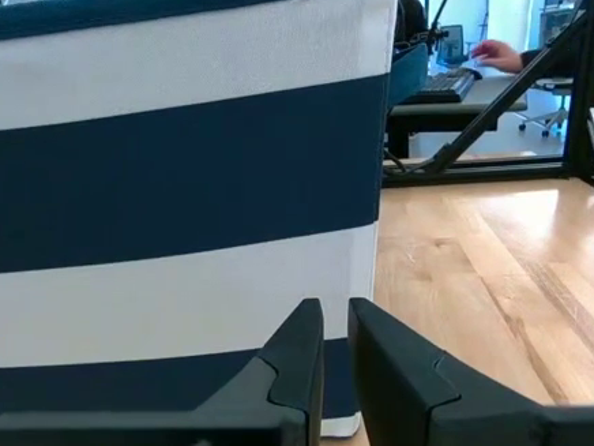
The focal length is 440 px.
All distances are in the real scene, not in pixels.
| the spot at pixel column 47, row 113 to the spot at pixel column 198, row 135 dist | 57 millimetres |
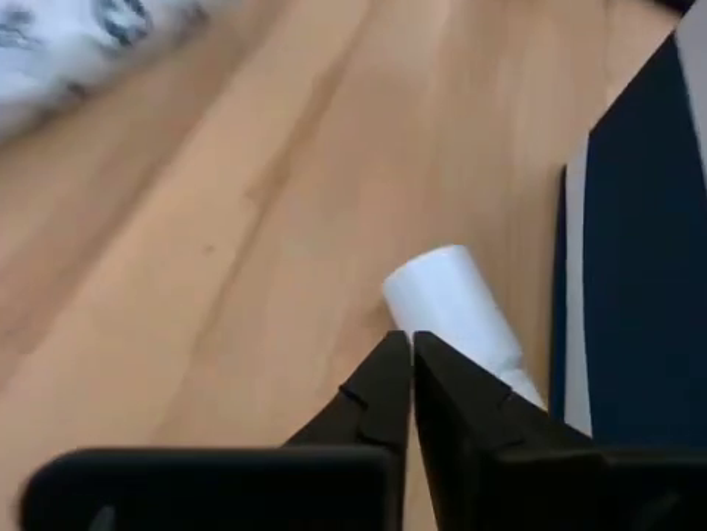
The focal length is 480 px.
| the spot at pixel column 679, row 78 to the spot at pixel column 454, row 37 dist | 171 millimetres |
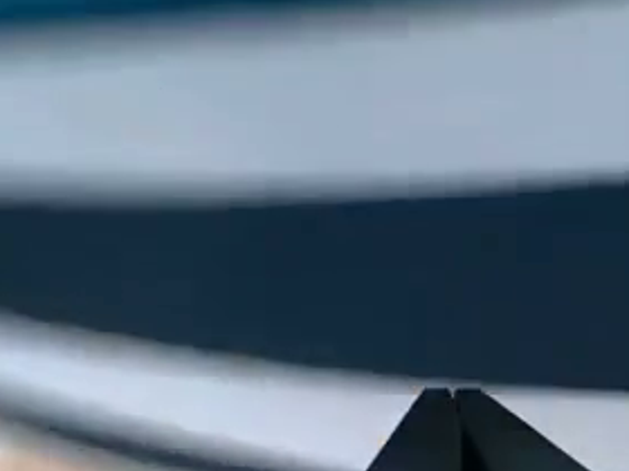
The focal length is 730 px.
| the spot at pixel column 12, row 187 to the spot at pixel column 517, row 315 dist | 98 millimetres |
